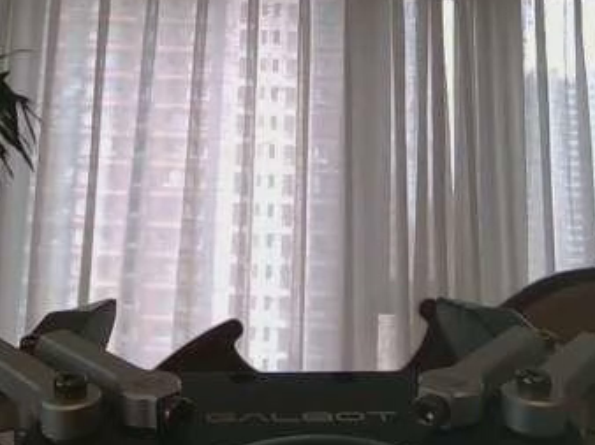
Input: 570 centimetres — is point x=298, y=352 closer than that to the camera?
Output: yes
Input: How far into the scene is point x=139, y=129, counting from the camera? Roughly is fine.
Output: 245 centimetres
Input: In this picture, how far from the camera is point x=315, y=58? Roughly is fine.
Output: 253 centimetres
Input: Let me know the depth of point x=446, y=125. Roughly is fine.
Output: 258 centimetres
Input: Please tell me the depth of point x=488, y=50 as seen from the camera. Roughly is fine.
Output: 263 centimetres
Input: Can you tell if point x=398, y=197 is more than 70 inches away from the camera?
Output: yes
